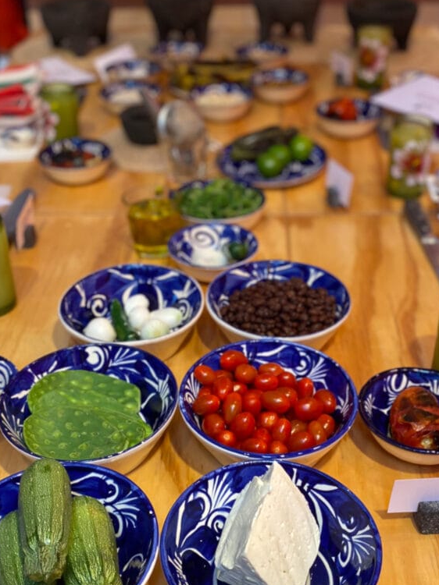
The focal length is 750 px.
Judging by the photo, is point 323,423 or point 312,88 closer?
point 323,423

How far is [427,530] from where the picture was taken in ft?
3.49

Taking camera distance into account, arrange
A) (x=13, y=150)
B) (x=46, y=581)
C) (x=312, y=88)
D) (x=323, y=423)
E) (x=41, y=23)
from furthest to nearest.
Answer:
(x=41, y=23), (x=312, y=88), (x=13, y=150), (x=323, y=423), (x=46, y=581)

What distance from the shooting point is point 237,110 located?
8.21 ft

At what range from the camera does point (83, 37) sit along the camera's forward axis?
3124mm

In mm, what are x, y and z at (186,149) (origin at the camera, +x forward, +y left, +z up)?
(2092, 93, 401)

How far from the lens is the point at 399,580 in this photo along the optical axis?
1003 millimetres

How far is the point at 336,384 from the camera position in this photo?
1.25 m

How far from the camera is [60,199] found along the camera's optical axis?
207 centimetres

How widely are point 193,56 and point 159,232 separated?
1475 millimetres

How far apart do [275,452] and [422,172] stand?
1.12 m

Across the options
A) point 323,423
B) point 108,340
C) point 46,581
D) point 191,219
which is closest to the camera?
point 46,581

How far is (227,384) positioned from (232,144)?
1177mm

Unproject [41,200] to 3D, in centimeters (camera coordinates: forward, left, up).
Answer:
(206, 49, 25)

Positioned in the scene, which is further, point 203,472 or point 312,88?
point 312,88

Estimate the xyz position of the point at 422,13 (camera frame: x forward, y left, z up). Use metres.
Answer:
(3.75, -1.02, 1.39)

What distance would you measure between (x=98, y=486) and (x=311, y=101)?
1993 mm

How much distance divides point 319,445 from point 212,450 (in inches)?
6.4

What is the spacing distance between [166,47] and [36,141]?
0.92 metres

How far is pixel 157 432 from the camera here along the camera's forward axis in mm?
1141

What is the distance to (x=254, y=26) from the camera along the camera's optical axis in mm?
3505

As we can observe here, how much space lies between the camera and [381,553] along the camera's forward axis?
942 mm

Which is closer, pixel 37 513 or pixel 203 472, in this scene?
pixel 37 513
